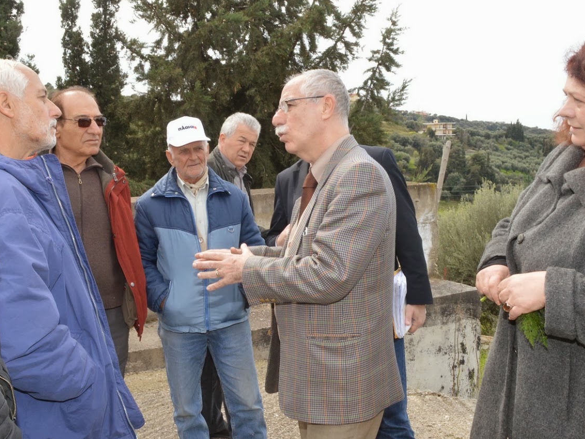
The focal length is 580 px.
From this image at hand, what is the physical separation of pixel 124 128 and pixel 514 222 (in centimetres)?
1022

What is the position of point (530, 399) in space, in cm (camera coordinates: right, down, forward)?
(81, 62, 208)

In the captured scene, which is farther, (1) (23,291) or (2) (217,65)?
(2) (217,65)

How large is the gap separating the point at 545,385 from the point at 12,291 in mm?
1745

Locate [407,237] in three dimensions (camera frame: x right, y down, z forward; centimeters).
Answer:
(63, 9, 325)

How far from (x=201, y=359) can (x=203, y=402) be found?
0.81 metres

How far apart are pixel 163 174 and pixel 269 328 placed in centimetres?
586

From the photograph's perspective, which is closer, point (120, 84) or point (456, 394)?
point (456, 394)

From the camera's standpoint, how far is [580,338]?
1885 millimetres

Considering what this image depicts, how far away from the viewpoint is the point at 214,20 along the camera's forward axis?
30.6 feet

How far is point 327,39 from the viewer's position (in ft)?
33.2

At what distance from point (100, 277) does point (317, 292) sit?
1465mm

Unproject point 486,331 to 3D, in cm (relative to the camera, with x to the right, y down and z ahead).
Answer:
(351, 203, 1095)

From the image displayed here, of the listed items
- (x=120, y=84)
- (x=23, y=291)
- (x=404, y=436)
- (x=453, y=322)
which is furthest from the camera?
(x=120, y=84)

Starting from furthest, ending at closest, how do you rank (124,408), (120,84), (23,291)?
(120,84)
(124,408)
(23,291)

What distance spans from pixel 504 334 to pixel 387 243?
55cm

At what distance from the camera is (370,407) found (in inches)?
91.8

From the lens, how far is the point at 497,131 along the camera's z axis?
2418cm

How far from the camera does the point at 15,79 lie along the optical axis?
2000 mm

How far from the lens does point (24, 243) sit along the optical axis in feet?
5.53

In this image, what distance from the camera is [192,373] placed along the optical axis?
339 cm

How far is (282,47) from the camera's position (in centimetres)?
942
